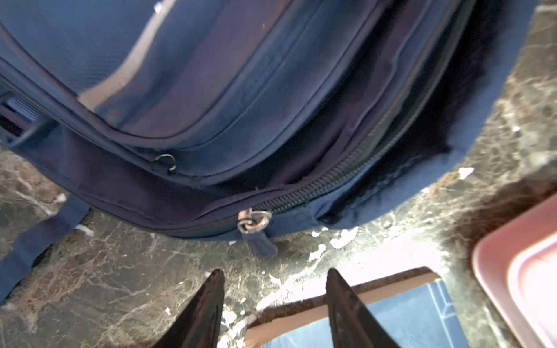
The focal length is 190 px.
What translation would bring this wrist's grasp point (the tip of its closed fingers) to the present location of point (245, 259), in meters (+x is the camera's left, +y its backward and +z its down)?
(0.019, -0.047, 0.011)

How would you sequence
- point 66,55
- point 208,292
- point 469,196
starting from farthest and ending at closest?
point 469,196
point 66,55
point 208,292

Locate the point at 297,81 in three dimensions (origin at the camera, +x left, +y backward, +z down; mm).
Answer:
(-12, -98, -41)

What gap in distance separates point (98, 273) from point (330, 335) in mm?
181

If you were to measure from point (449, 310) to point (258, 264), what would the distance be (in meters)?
0.119

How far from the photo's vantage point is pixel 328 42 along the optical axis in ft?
0.306

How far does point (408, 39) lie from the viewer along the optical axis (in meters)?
0.069

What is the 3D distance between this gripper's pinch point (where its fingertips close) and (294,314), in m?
0.063

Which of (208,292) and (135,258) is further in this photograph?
(135,258)

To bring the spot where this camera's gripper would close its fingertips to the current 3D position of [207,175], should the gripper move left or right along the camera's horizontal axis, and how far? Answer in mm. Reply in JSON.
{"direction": "left", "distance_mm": 35}

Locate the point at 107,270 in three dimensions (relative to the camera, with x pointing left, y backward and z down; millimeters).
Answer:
(132, -156, 77)

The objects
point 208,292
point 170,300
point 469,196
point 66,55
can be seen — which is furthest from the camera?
point 170,300

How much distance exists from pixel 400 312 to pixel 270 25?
6.50 inches

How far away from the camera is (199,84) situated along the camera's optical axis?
92 millimetres

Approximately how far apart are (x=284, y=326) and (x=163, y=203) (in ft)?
0.349

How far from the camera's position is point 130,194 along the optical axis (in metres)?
0.113

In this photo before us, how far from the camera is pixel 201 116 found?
9.1 cm

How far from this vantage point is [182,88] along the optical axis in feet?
0.310

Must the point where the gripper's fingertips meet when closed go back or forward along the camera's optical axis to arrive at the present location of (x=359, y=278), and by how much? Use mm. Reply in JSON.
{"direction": "forward", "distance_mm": 37}

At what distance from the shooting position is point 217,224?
0.283 feet

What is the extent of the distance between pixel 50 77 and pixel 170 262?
0.126 metres

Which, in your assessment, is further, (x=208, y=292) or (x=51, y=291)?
(x=51, y=291)

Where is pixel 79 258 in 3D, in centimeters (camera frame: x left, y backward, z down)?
(15.9, -16.0, 6.9)

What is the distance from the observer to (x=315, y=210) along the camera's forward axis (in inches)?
3.40

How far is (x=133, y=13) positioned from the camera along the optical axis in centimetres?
9.8

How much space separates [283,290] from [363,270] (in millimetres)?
56

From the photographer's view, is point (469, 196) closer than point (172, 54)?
No
